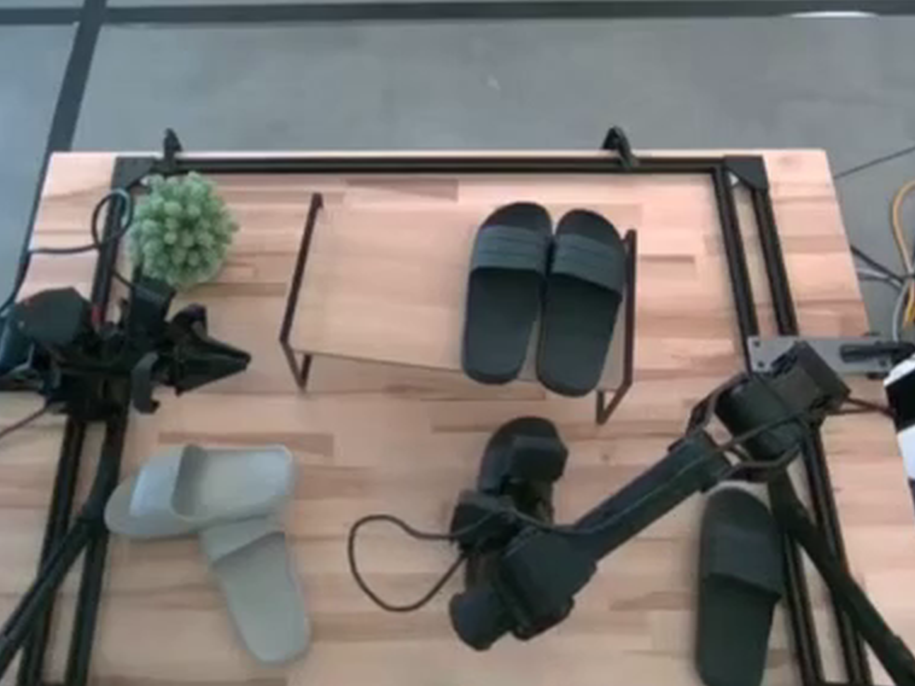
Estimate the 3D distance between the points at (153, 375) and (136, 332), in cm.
8.2
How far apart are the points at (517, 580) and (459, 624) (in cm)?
9.7
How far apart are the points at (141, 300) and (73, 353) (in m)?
0.087
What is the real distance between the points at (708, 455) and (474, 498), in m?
0.269
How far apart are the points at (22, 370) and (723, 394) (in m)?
0.716
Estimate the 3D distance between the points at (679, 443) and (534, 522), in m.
0.208
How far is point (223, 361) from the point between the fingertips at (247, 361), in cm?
2.9
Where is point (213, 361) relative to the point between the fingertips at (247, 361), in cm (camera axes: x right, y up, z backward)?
-3.2, 0.2, 2.1
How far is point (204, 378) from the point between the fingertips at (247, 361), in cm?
5.0
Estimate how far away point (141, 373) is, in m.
0.770
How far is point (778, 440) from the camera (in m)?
0.681
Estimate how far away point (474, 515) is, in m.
0.826
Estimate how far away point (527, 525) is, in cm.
80.4
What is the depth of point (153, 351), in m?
0.794
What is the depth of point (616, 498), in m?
0.681
